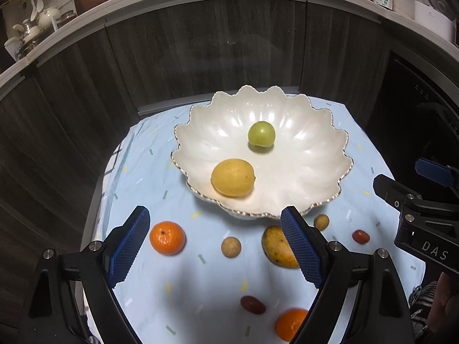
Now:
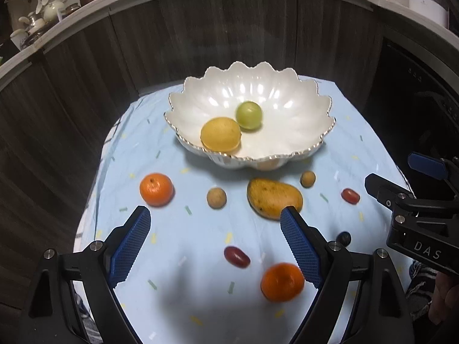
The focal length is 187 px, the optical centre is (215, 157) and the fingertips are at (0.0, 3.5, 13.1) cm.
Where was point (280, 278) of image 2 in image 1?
[292, 320]
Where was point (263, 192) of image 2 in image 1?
[279, 244]
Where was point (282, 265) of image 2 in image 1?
[295, 310]
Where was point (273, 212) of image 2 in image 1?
[289, 263]
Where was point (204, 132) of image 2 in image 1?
[216, 177]
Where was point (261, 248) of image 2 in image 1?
[275, 295]
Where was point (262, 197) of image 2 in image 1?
[279, 249]
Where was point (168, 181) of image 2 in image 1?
[179, 230]
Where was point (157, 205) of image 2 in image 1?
[169, 254]
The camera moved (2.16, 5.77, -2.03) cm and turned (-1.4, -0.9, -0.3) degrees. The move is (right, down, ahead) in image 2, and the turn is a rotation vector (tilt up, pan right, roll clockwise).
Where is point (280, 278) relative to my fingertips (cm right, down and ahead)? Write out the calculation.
In image 1: (292, 320)
Lens distortion: too large to triangulate
Estimated depth ≈ 14.5 cm
Right of the camera ≈ 6.3 cm
Down from the camera ≈ 11.7 cm
From the fingertips = (right, down, depth) − fingertips = (6.3, 11.7, 14.5) − (0.0, 3.5, 13.1) = (6.3, 8.2, 1.4) cm
Would closing now pinch that exact spot? no
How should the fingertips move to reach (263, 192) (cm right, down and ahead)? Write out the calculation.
In image 1: (279, 244)
Lens distortion: too large to triangulate
Estimated depth ≈ 21.6 cm
Right of the camera ≈ 5.8 cm
Down from the camera ≈ 4.2 cm
From the fingertips = (right, down, depth) − fingertips = (5.8, 4.2, 21.6) − (0.0, 3.5, 13.1) = (5.8, 0.7, 8.5) cm
Would closing now pinch that exact spot? no
